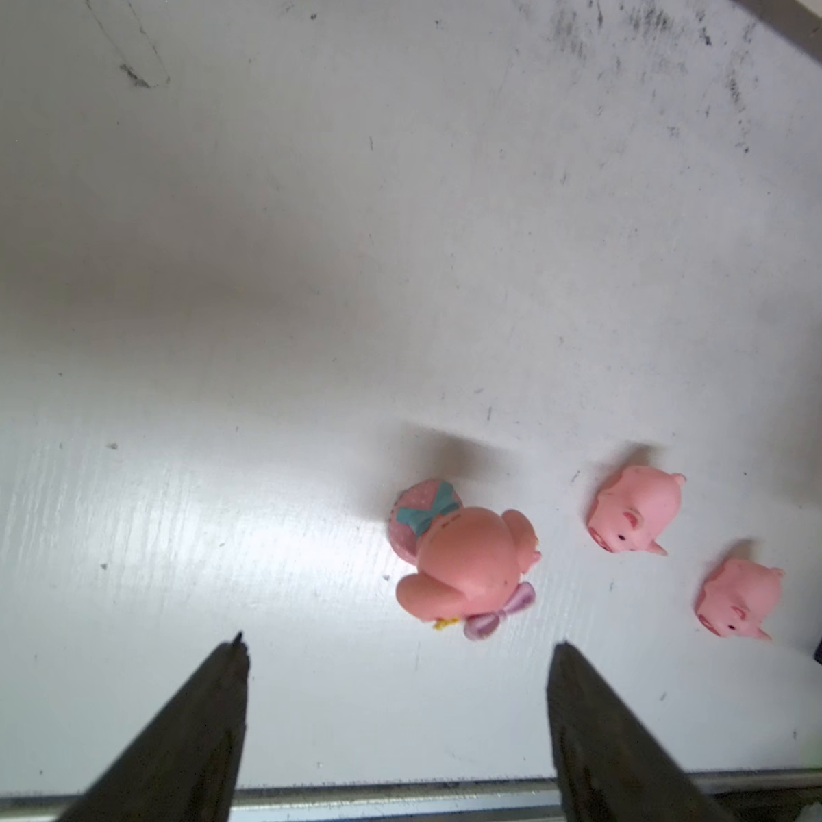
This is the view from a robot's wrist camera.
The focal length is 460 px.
Would it be wrong to say the gripper is to the left of the peach-pink toy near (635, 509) in the wrist camera image?

no

Is the peach-pink toy inside a full-height crop that spans from the image's left edge to the gripper?

no

